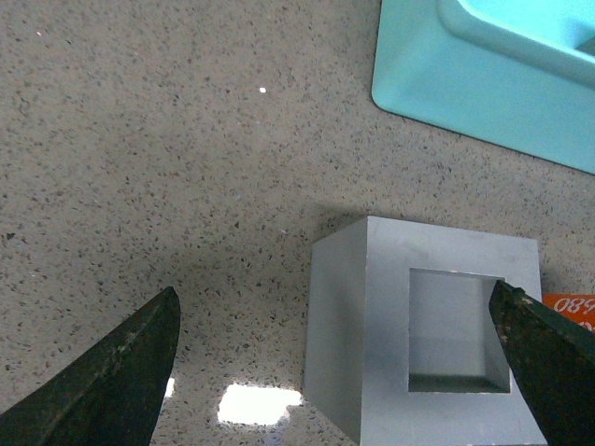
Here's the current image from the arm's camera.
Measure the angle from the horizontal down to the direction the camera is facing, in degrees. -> 70 deg.
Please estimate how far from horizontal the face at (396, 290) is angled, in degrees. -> 1 deg.
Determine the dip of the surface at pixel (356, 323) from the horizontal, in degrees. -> 90 deg.
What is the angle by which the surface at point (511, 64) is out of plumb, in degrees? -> 7 deg.
